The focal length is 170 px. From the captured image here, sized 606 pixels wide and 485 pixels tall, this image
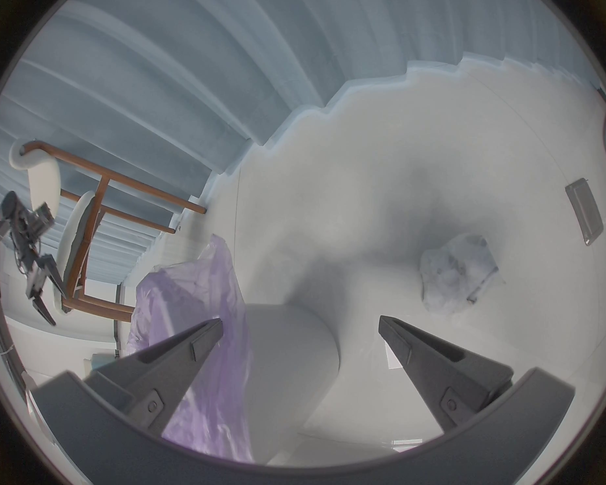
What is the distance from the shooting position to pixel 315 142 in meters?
0.402

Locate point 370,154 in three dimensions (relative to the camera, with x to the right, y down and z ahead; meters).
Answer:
(0.139, -0.181, 0.311)

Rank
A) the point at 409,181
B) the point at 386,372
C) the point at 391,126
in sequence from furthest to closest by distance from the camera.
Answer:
the point at 391,126, the point at 409,181, the point at 386,372

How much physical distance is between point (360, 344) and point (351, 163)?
1.109ft

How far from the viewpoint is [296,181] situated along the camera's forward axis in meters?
0.396

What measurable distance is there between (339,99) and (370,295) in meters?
0.529

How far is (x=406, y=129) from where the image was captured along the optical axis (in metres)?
0.279

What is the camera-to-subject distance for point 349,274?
27.4 centimetres

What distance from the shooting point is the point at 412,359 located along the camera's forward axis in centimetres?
6.1

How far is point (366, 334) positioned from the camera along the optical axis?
232 mm

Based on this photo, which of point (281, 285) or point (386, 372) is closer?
point (386, 372)

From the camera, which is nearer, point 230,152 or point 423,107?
point 423,107

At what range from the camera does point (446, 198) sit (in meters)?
0.217

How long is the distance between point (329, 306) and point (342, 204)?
0.188 m

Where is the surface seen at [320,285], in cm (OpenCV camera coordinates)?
(3.0, 7.7, 29.6)

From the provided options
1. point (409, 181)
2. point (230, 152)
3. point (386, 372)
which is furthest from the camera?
point (230, 152)

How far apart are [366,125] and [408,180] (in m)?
0.184

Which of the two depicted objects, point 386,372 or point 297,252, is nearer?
point 386,372

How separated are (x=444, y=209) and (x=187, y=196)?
0.927m

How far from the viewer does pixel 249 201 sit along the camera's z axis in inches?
18.68

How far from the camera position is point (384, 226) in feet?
0.862

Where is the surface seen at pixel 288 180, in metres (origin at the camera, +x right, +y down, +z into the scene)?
(-0.036, -0.155, 0.412)

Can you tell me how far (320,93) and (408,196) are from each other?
34.7cm
